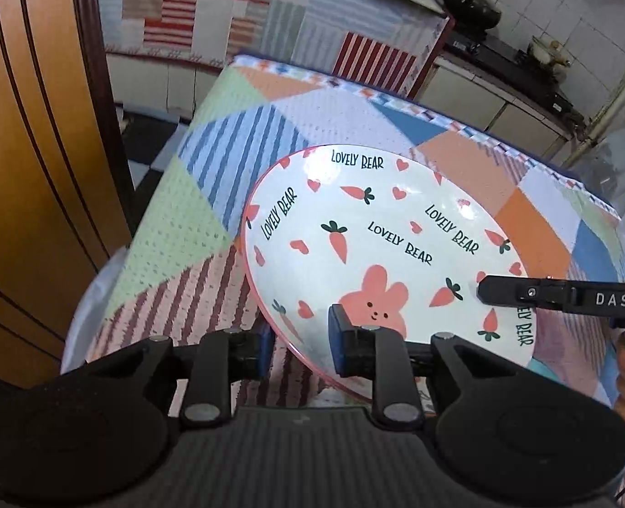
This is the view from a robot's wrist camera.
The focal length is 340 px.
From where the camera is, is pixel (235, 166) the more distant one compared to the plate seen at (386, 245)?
yep
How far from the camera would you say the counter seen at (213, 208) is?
roughly 24.9 cm
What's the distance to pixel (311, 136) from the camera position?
roughly 32.2 cm
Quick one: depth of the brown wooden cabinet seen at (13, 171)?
roughly 22.9 cm
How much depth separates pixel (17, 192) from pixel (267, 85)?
roughly 10.9 cm
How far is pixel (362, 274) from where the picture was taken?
roughly 20.3 cm
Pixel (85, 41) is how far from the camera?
roughly 24.4 cm
